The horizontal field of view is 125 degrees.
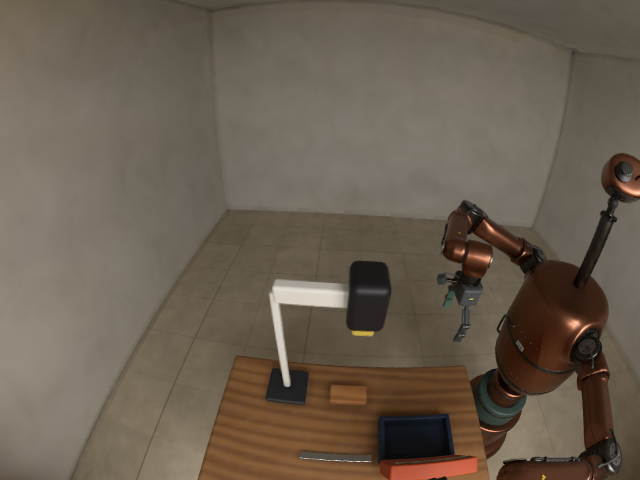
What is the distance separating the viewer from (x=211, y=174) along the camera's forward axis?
3.397 metres

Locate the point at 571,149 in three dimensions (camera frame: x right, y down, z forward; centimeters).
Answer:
(324.3, -116.7, 266.6)

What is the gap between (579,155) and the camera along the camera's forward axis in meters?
2.523

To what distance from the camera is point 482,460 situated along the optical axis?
28.03 inches

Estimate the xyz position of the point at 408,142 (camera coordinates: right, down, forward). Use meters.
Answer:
(1.063, -1.172, 3.280)

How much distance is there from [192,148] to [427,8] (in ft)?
9.963

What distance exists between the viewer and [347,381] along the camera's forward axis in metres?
1.050

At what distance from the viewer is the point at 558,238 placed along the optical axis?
302.8cm

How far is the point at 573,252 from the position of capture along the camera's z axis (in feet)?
8.864

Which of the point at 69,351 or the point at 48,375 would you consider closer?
the point at 48,375

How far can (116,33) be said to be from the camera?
1355mm

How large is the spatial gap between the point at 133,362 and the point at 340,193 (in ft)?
9.863

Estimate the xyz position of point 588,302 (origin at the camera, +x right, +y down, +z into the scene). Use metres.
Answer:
(0.900, 0.209, 0.673)

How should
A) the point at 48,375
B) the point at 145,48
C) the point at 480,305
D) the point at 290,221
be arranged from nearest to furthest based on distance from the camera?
1. the point at 48,375
2. the point at 145,48
3. the point at 480,305
4. the point at 290,221

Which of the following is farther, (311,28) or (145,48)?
(311,28)

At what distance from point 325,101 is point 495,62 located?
84.11 inches

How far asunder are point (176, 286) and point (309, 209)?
1998mm

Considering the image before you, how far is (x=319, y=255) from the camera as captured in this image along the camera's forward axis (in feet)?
10.188

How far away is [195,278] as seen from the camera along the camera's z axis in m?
2.748

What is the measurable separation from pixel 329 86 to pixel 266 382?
119.73 inches

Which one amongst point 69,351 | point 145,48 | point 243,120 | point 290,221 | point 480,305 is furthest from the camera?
point 290,221

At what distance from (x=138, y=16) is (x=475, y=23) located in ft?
11.103

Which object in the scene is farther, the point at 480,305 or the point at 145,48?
the point at 480,305
